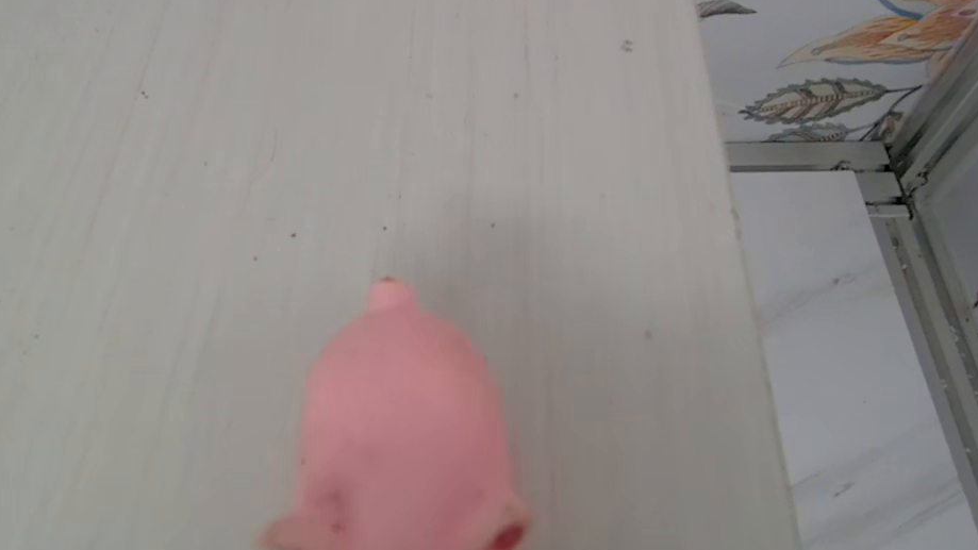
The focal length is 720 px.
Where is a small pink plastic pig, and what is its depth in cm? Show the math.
Pixel: (405, 527)
Edges: (300, 467), (524, 534)
Span in the image = sqrt((524 - 300)^2 + (534 - 467)^2) = 234 px
True span: about 2.7 cm
Distance = focal length * true span / span in the image = 720 * 2.7 / 234 = 8.3 cm
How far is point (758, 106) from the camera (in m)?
0.581
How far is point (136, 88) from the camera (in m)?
0.163
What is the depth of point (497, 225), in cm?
13.6
